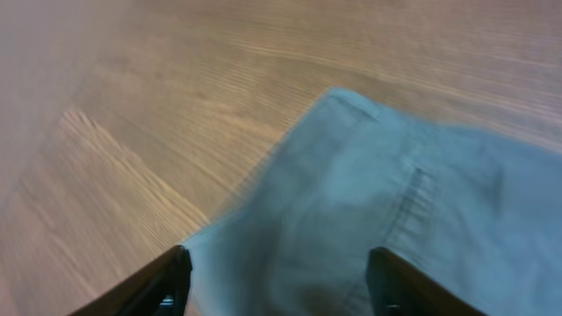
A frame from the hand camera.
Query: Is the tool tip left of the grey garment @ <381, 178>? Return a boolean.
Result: True
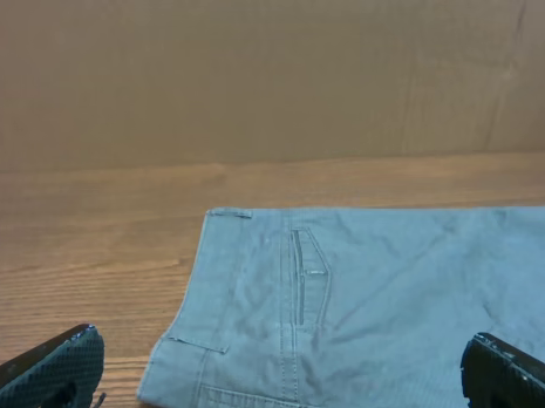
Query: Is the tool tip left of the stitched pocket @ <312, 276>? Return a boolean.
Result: True
